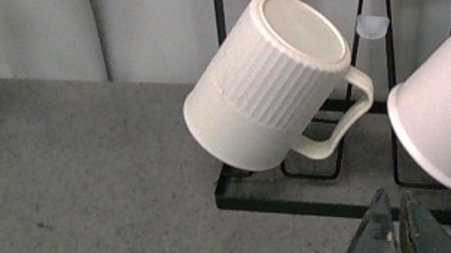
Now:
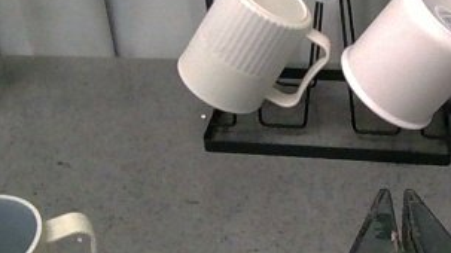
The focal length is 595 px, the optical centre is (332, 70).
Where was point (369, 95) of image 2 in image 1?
[422, 152]
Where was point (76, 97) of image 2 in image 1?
[62, 134]
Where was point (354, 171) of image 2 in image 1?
hidden
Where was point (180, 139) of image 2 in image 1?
[186, 191]
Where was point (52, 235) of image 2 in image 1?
out of view
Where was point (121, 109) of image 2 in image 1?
[114, 150]
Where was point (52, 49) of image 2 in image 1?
[34, 72]
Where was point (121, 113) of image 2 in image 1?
[114, 156]
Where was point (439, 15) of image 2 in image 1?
out of view
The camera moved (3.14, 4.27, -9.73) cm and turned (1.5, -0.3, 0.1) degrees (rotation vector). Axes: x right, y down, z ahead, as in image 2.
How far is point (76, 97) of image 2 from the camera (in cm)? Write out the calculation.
Match in image 1: (62, 134)
Lens distortion: small
Corrected for the turn = (62, 134) rotated by (-1.5, 0.3, -0.1) degrees = (65, 150)
Parallax in y = 150 - 97 = 53 px
Pixels from centre = 150 - 70 = 80 px
Depth = (focal length * move down - pixels from centre * move ahead) / parallax = (595 * 4.27 - 80 * (-9.73)) / 53 = (2540.65 - (-778.4)) / 53 = 3319.05 / 53 = 62.6 cm
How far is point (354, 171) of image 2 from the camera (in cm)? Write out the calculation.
Match in image 1: hidden, so can't triangulate
Estimated depth: about 52.4 cm
